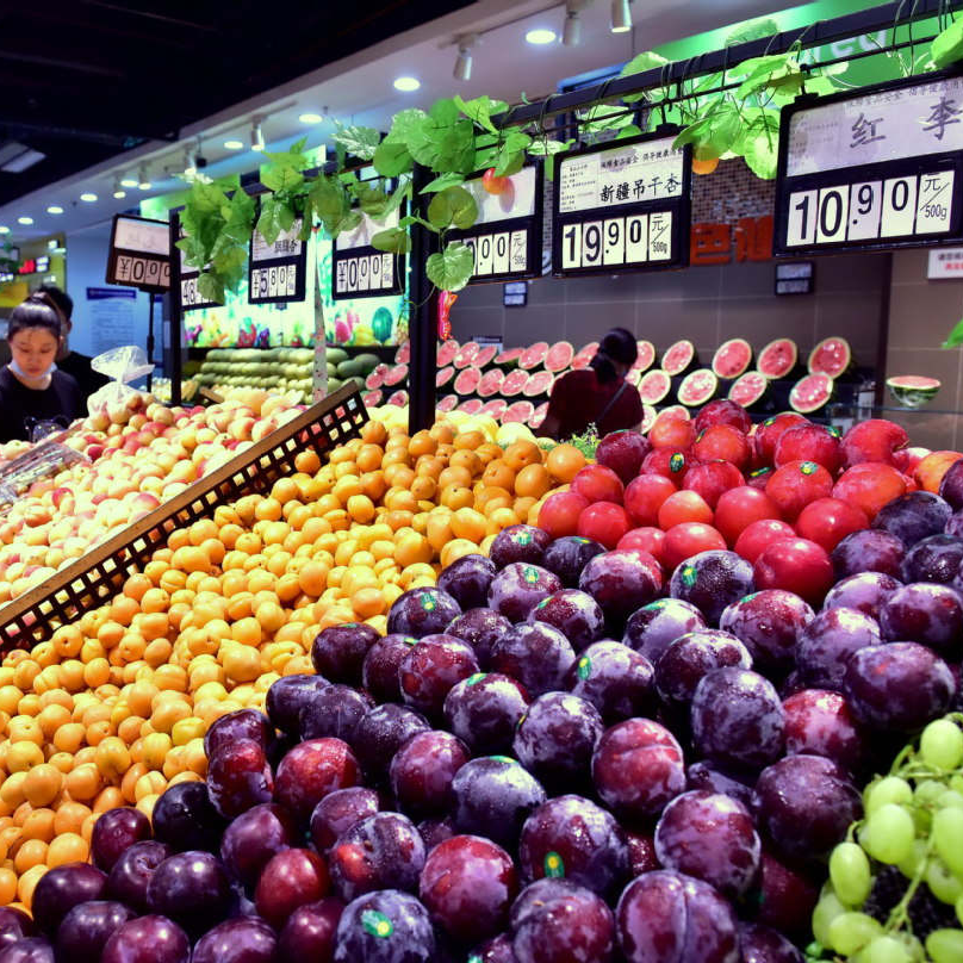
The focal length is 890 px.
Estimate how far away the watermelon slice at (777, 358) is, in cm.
563.3
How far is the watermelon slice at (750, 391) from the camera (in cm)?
553.7
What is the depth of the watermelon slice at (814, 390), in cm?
523.8
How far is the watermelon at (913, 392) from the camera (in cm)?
498.8
